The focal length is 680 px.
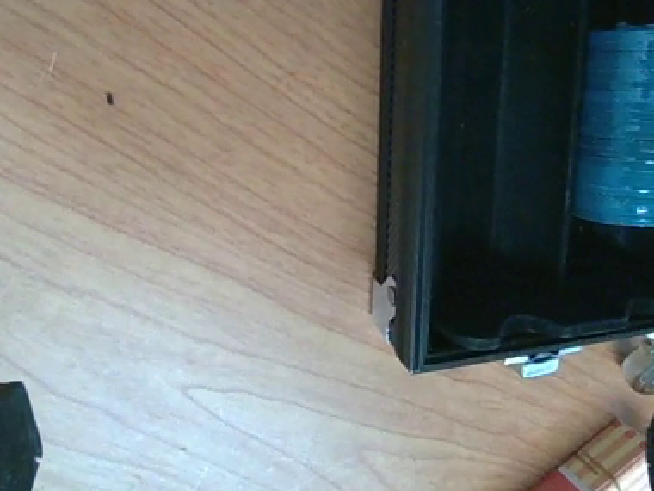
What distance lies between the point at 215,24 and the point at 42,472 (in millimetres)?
133

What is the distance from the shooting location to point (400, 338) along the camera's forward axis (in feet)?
0.612

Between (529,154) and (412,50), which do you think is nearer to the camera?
(412,50)

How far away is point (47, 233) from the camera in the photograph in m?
0.176

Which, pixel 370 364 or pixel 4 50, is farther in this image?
pixel 370 364

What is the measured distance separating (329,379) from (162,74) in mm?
106

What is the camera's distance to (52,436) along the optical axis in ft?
0.634

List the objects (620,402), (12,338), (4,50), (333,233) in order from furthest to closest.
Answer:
1. (620,402)
2. (333,233)
3. (12,338)
4. (4,50)

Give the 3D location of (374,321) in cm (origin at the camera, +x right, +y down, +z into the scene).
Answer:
(1.5, 2.3, 21.1)

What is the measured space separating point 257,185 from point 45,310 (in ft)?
0.215

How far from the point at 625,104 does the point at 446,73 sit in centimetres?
5.0

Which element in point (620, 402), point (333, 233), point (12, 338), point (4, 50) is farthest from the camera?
point (620, 402)

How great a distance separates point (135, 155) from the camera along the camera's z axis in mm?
177

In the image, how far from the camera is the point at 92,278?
0.602 feet

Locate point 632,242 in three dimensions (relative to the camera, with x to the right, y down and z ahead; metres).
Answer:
(0.099, -0.001, 0.217)

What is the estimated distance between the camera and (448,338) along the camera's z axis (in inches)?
7.33

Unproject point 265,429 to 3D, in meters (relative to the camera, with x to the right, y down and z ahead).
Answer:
(-0.019, 0.057, 0.214)

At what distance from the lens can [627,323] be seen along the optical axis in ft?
0.642

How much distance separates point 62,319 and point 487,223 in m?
0.126

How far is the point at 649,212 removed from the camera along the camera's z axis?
187 mm

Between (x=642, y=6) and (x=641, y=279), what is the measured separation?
0.084m

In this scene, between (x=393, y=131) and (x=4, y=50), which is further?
(x=393, y=131)

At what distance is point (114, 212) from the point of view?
0.180m
